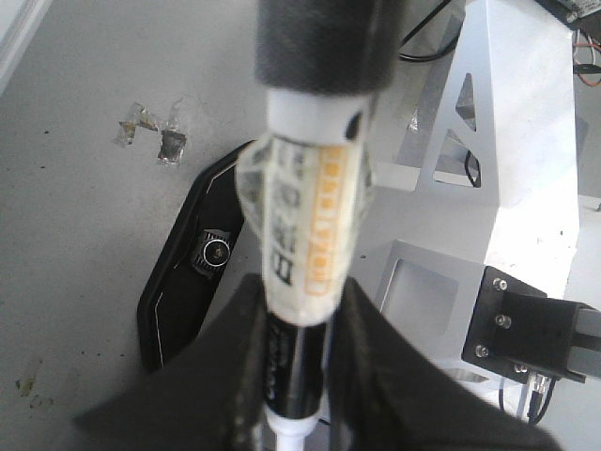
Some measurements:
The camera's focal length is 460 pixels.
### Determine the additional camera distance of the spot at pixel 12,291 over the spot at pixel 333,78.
778 mm.

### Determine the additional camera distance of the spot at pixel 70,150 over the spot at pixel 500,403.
490 mm.

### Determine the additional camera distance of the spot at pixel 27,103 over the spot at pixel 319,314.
774 mm.

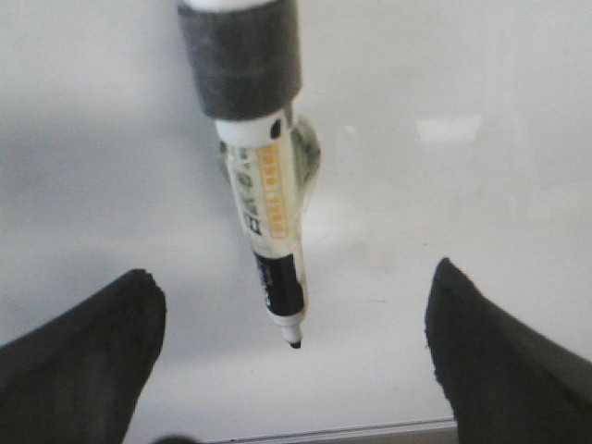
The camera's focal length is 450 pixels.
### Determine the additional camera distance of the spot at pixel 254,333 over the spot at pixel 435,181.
61 mm.

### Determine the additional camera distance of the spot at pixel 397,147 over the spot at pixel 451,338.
39 mm.

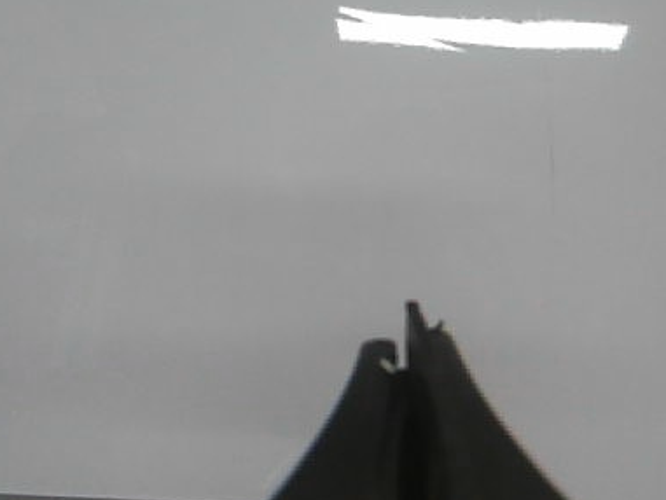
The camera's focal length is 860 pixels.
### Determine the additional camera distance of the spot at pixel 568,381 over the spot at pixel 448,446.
265 mm.

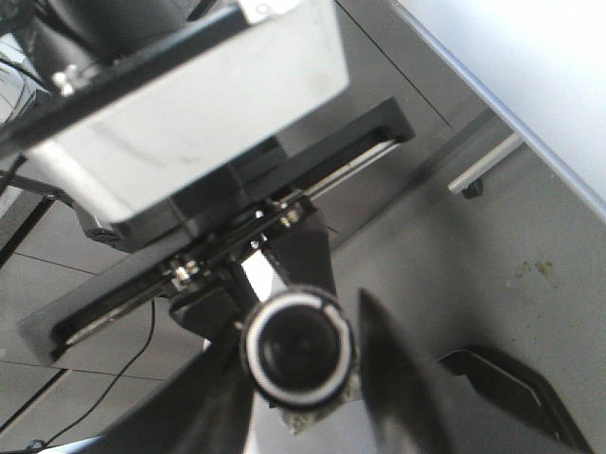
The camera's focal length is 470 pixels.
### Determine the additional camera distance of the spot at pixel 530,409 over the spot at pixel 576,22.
492 mm.

